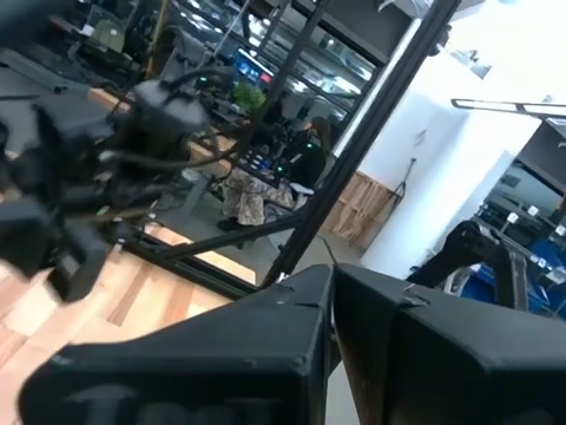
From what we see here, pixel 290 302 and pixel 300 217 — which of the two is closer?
pixel 290 302

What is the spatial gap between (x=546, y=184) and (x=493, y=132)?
102.9cm

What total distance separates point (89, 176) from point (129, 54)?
4.656m

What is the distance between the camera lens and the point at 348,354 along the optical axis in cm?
8.9

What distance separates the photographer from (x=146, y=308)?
2.144ft

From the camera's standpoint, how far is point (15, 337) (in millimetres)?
472

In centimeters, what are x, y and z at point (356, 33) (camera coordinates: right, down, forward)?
(87.3, -211.0, 448.6)

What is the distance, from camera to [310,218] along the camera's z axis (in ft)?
2.575

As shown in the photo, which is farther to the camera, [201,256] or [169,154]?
[201,256]

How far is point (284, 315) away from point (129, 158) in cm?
28.3

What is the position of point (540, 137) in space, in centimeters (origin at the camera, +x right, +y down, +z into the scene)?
(318.6, -92.6, 457.7)

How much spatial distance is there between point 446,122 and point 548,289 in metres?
2.590

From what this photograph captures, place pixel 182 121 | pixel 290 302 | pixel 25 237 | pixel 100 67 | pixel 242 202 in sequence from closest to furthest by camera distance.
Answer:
pixel 290 302, pixel 25 237, pixel 182 121, pixel 242 202, pixel 100 67

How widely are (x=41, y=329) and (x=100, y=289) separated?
0.136 metres

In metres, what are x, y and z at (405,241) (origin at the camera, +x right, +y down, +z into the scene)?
(1.551, 0.367, 4.793)

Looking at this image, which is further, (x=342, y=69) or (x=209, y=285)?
(x=342, y=69)

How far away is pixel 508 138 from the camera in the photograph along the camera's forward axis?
4.434 metres

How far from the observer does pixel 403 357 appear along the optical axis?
64mm

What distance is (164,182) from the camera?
0.344 m

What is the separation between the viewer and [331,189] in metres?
0.766

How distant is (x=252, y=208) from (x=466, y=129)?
117.21 inches

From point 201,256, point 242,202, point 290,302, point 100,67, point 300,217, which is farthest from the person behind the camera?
point 100,67

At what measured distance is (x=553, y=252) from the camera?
4.753m
